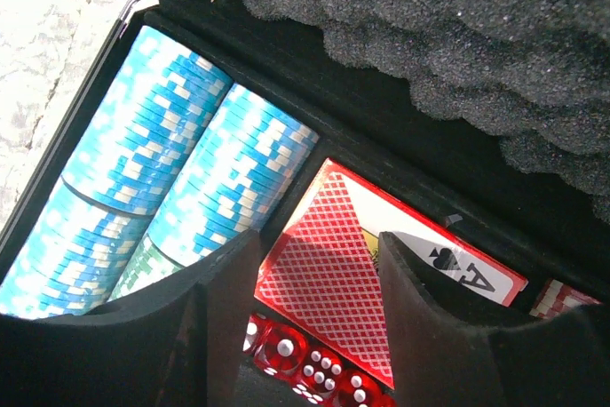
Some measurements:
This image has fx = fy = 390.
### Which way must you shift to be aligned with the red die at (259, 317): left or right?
Should be left.

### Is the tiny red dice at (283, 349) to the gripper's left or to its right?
Left!

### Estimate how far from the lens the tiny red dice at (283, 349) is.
It's roughly 156 mm from the lens.

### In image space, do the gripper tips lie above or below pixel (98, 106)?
In the 2D image, the gripper tips are below pixel (98, 106).

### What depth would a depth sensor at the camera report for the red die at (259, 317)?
162 mm or so.

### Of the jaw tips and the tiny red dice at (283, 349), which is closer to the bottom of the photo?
The tiny red dice at (283, 349) is closer to the bottom edge than the jaw tips.

